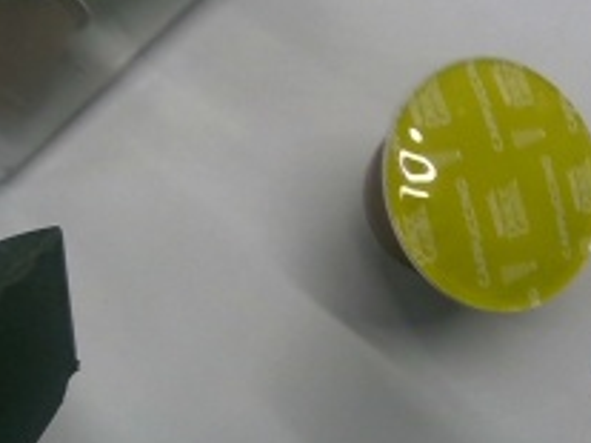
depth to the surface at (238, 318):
15.1 cm
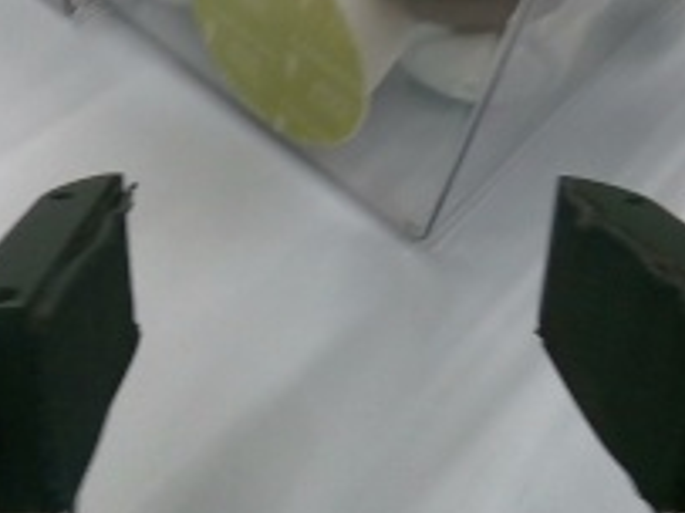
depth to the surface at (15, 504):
7.7 cm
